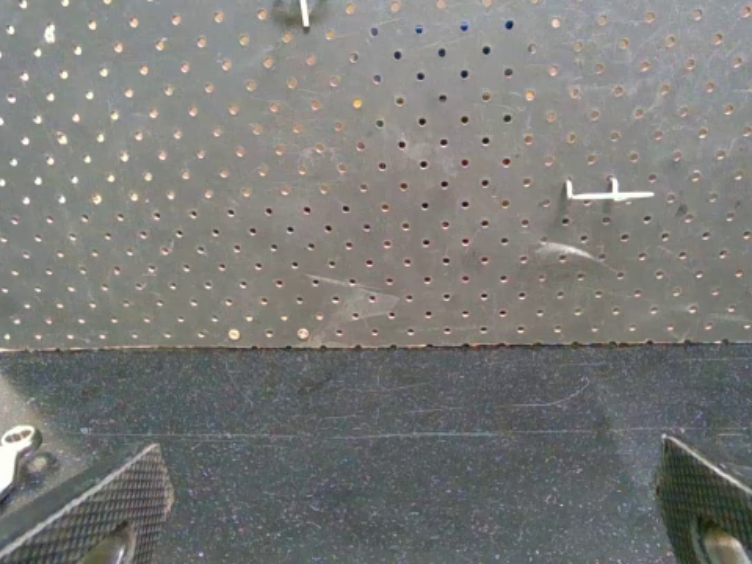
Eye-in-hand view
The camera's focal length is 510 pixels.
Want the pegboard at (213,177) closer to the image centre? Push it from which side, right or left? left
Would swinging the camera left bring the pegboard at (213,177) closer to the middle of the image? yes
